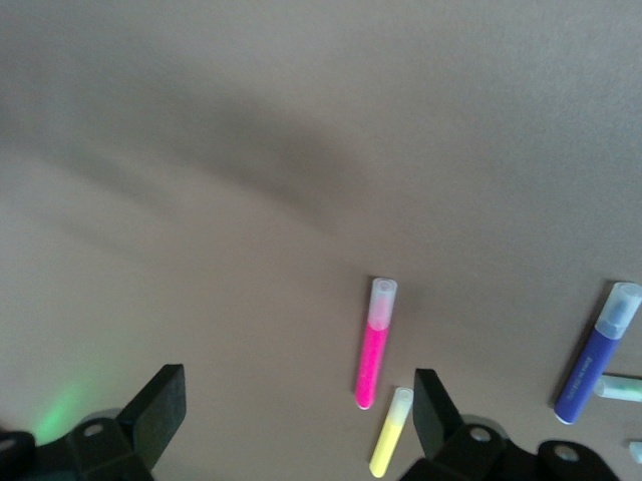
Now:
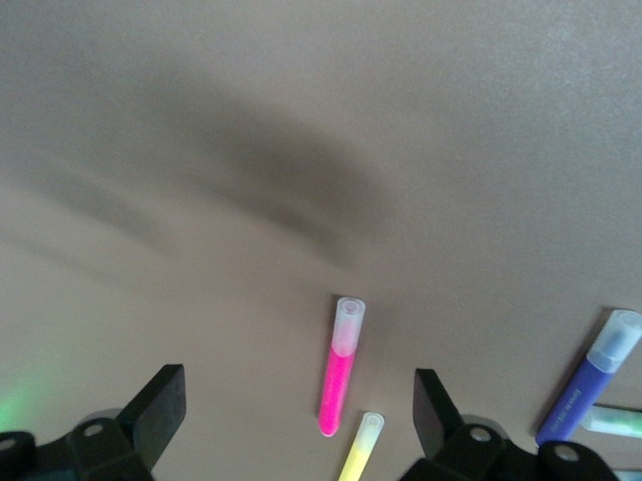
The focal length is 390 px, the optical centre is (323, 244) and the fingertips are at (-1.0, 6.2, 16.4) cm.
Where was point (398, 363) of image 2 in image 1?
[427, 337]
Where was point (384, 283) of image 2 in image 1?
[413, 263]
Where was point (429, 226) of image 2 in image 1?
[450, 213]
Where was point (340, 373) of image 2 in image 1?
[376, 346]
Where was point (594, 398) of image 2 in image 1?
[604, 365]
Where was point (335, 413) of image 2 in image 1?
[371, 386]
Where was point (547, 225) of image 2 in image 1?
[551, 208]
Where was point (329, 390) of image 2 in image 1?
[365, 363]
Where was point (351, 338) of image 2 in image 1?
[385, 313]
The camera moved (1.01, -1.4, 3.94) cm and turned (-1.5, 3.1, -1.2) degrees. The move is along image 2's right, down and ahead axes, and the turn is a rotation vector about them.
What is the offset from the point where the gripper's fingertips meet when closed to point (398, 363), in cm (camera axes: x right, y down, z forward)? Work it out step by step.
In image 1: (427, 337)
Lens distortion: small
With the camera's turn undone = (427, 337) rotated by (1.5, -3.1, 1.2) degrees = (402, 327)
Shift in y = 327 - 363 = -36 px
Pixels from centre = 327 - 244 = 83 px
Depth = (focal length × move down - pixels from centre × move ahead) / shift = (390 × (-1.4) - 83 × 3.94) / (-36) = (-546 - 327.02) / (-36) = -873.02 / (-36) = 24.3 cm
Right of the camera = (x - centre x) × depth / focal length = (398 - 323) × 24.3 / 390 = 4.7 cm
Down from the camera = (y - centre y) × depth / focal length = (363 - 244) × 24.3 / 390 = 7.4 cm
Offset = (right, down, depth) - fingertips = (4.7, 7.4, 24.3) - (-1.0, 6.2, 16.4) = (5.7, 1.2, 7.9) cm
Between the fingers? no
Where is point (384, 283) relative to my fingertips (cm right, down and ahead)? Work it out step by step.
In image 1: (413, 263)
Lens distortion: small
With the camera's turn undone = (413, 263) rotated by (1.5, -3.1, 1.2) degrees = (391, 254)
Shift in y = 254 - 283 = -29 px
Pixels from centre = 254 - 244 = 10 px
Depth = (focal length × move down - pixels from centre × move ahead) / shift = (390 × (-1.4) - 10 × 3.94) / (-29) = (-546 - 39.4) / (-29) = -585.4 / (-29) = 20.2 cm
Right of the camera = (x - centre x) × depth / focal length = (384 - 323) × 20.2 / 390 = 3.2 cm
Down from the camera = (y - centre y) × depth / focal length = (283 - 244) × 20.2 / 390 = 2.0 cm
Offset = (right, down, depth) - fingertips = (3.2, 2.0, 20.2) - (-1.0, 6.2, 16.4) = (4.2, -4.2, 3.8) cm
Between the fingers? no
